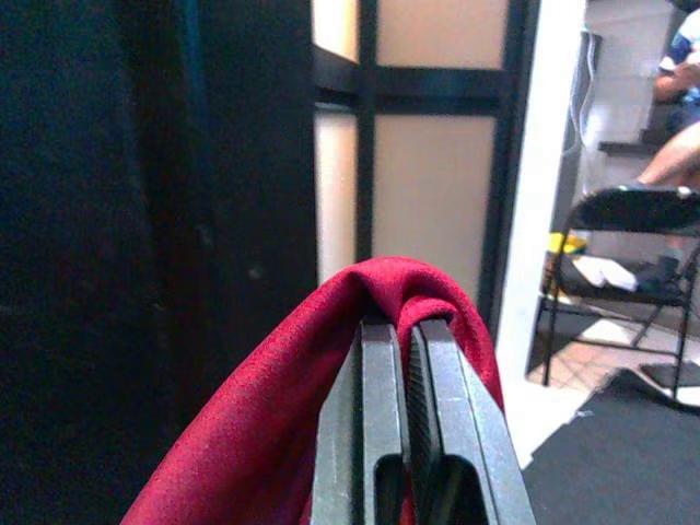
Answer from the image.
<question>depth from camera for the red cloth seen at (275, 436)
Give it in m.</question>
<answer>0.093</answer>
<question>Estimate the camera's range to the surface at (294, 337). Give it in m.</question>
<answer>0.093</answer>
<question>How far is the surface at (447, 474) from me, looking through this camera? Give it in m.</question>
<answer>0.068</answer>
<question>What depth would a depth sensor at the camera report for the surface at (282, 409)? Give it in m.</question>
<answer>0.093</answer>
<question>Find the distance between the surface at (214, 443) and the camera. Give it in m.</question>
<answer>0.087</answer>
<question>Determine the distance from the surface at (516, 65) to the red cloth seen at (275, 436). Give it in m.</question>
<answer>0.990</answer>
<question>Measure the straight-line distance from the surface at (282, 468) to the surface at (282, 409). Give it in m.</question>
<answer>0.014</answer>
